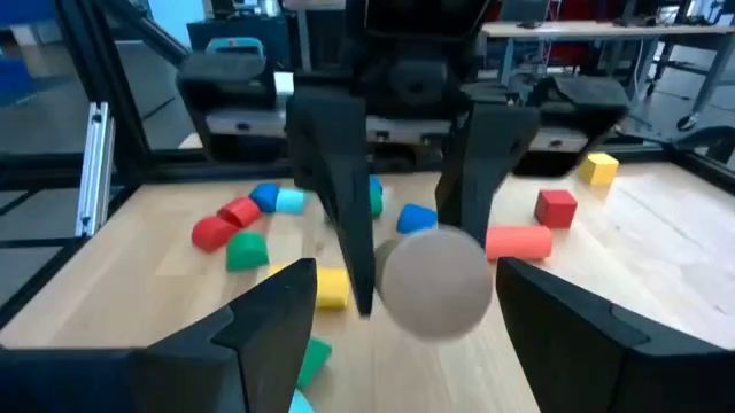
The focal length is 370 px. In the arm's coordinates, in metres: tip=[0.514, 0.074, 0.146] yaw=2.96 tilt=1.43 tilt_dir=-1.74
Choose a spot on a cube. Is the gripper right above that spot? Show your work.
Cube: pixel (555, 211)
Spot straight below the gripper: (406, 270)
Gap right in the image ≈ 0.168 m
Gap up in the image ≈ 0.241 m
Image right, in the arm's axes = (cos(yaw), sin(yaw)) = (cos(2.96), sin(2.96)) = (-0.984, 0.181)
Image up, in the arm's axes = (-sin(yaw), cos(yaw)) = (-0.181, -0.984)
Move = gap right * image right + gap up * image up = 0.168 * (-0.984, 0.181) + 0.241 * (-0.181, -0.984) = (-0.209, -0.207) m
Goal = tip + move = (0.514, 0.074) + (-0.209, -0.207) = (0.305, -0.133) m
Distance to move = sqrt((-0.209)^2 + (-0.207)^2) = 0.294 m
Lined up (within 0.02 m)? 0.294 >= 0.02, so no
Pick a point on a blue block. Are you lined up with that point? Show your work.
Blue block: pixel (417, 218)
Spot straight below the gripper: (406, 270)
Gap right in the image ≈ 0.028 m
Gap up in the image ≈ 0.235 m
Image right, in the arm's axes = (cos(yaw), sin(yaw)) = (cos(2.96), sin(2.96)) = (-0.984, 0.181)
Image up, in the arm's axes = (-sin(yaw), cos(yaw)) = (-0.181, -0.984)
Move = gap right * image right + gap up * image up = 0.028 * (-0.984, 0.181) + 0.235 * (-0.181, -0.984) = (-0.070, -0.226) m
Goal = tip + move = (0.514, 0.074) + (-0.070, -0.226) = (0.444, -0.152) m
Distance to move = sqrt((-0.070)^2 + (-0.226)^2) = 0.237 m
Lined up (within 0.02 m)? 0.237 >= 0.02, so no
